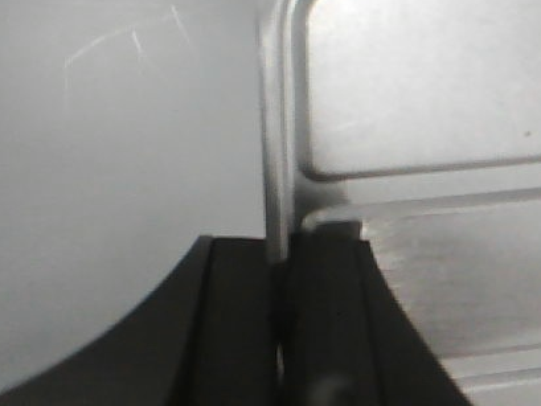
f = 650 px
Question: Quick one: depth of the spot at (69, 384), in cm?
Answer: Approx. 7.3 cm

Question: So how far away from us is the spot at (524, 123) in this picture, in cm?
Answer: Approx. 13.2 cm

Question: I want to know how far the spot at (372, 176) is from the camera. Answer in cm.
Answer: Approx. 13.0 cm

